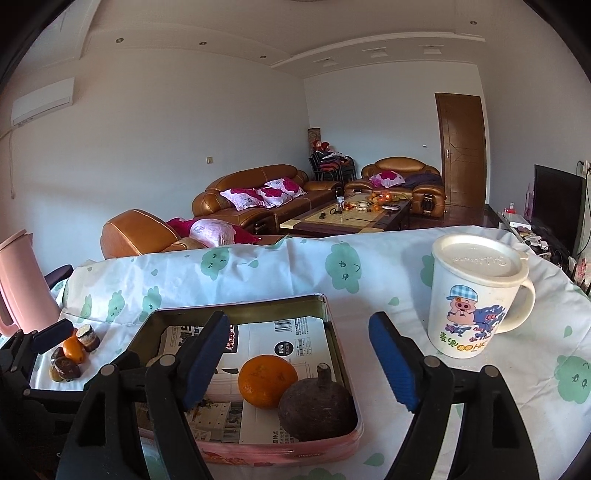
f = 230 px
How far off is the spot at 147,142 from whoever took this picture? ~73.2 in
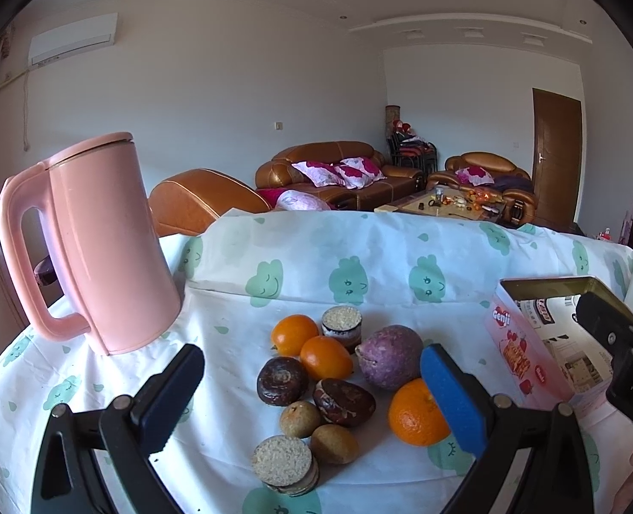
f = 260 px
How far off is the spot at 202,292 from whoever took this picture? ~11.2 in
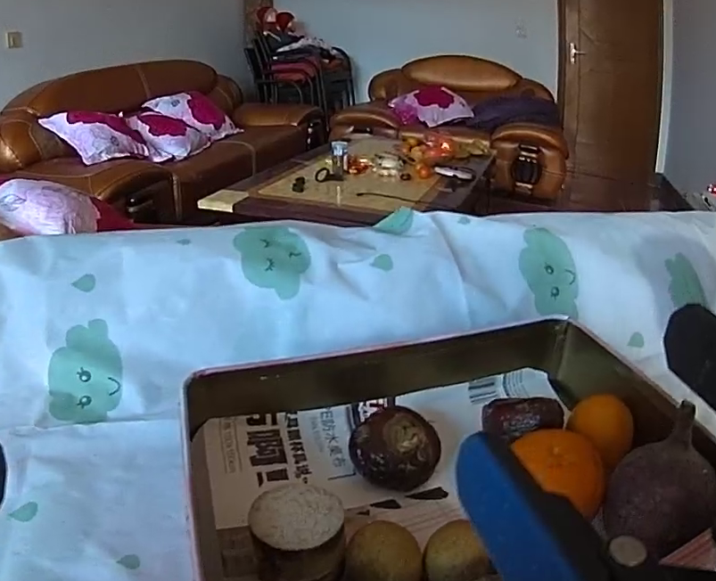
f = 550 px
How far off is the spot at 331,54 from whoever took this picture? ~156.9 in
